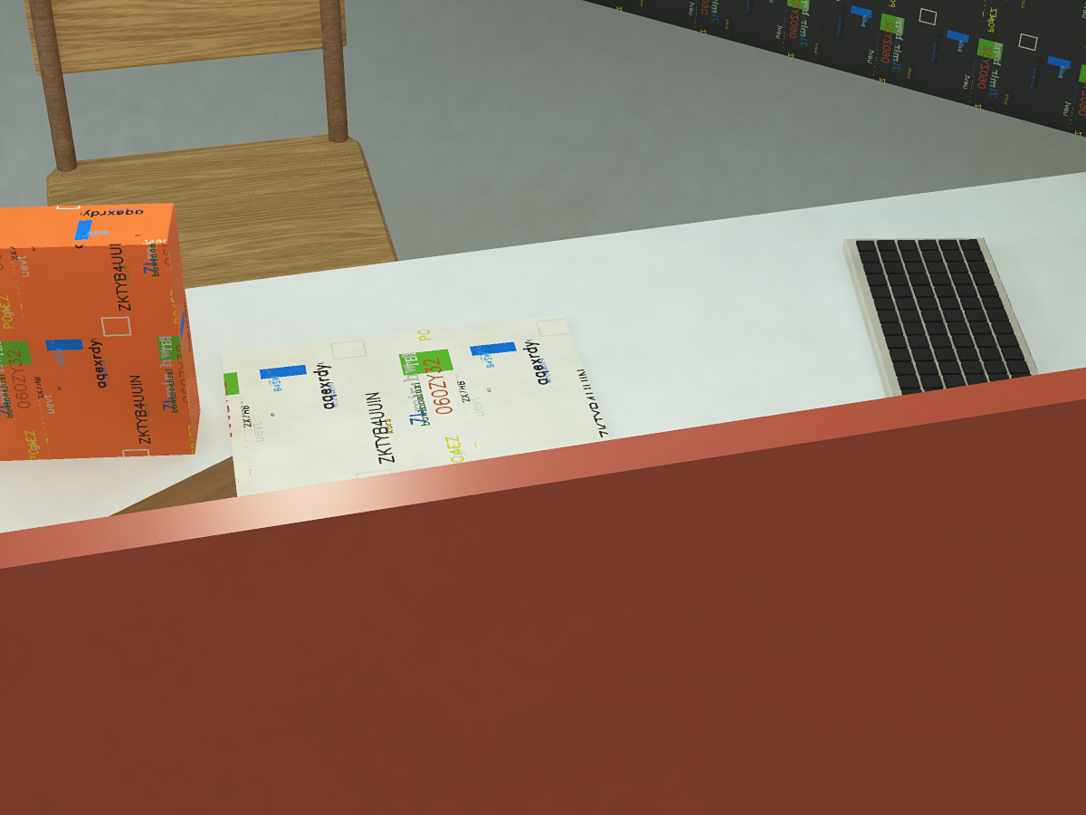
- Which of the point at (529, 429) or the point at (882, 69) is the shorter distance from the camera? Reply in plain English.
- The closer one is the point at (529, 429).
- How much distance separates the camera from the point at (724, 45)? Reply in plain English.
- 3.97 metres or so.
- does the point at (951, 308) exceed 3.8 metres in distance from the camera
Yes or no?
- no
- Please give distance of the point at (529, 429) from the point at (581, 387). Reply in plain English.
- Roughly 0.07 metres.
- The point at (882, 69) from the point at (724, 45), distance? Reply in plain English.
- They're about 0.35 metres apart.
